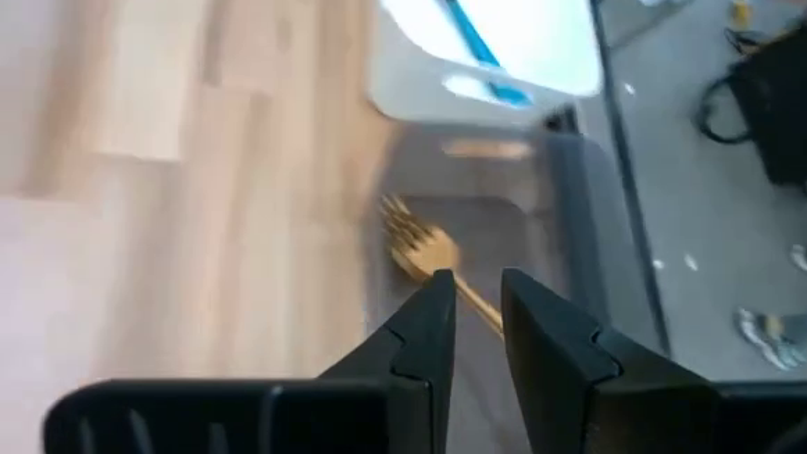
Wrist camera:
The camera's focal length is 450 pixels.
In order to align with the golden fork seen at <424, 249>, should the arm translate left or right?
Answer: left
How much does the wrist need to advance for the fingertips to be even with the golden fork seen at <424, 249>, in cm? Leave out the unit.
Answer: 12.6
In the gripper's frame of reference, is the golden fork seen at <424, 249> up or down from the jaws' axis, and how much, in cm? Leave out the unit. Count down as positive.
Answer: 5.2
